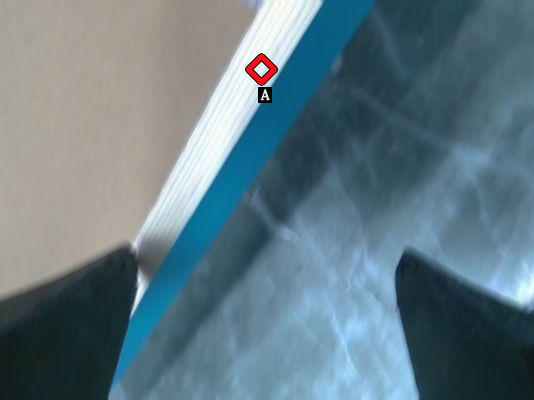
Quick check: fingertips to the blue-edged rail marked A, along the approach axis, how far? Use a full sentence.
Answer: In the gripper's forward direction, the gap from the tips to the blue-edged rail marked A measures 1.6 cm.
